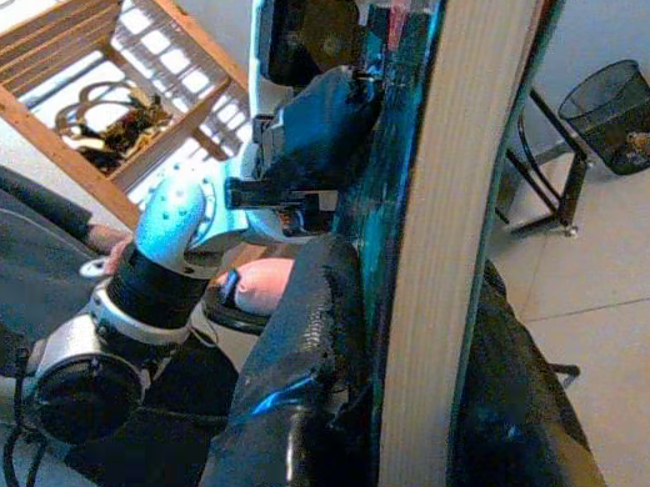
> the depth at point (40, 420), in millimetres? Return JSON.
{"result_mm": 321}
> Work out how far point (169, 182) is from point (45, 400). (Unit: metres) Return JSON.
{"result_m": 0.152}
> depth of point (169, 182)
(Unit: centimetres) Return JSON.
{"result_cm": 30.5}
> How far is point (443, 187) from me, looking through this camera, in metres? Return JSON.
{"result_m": 0.056}
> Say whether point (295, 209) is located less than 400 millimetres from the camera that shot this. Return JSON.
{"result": true}
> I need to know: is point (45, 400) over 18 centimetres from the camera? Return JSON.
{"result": true}
